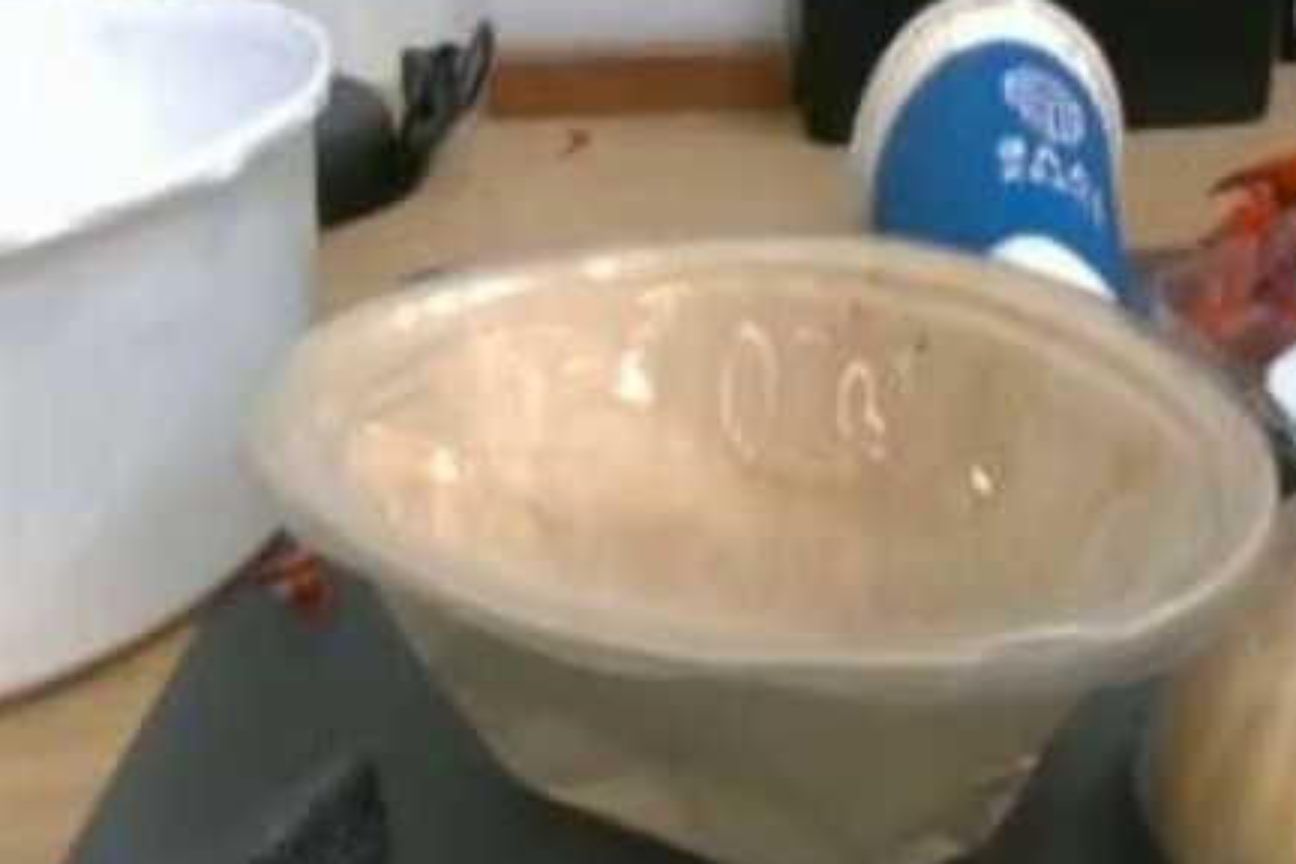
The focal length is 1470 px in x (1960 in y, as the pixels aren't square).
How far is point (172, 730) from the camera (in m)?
0.332
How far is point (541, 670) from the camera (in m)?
0.248
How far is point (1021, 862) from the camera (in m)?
0.289
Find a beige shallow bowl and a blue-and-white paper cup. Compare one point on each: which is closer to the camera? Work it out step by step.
Beige shallow bowl: pixel (766, 538), depth ≈ 33.4 cm
Blue-and-white paper cup: pixel (985, 133), depth ≈ 40.8 cm
Depths: 33.4 < 40.8
Closer to the camera: beige shallow bowl
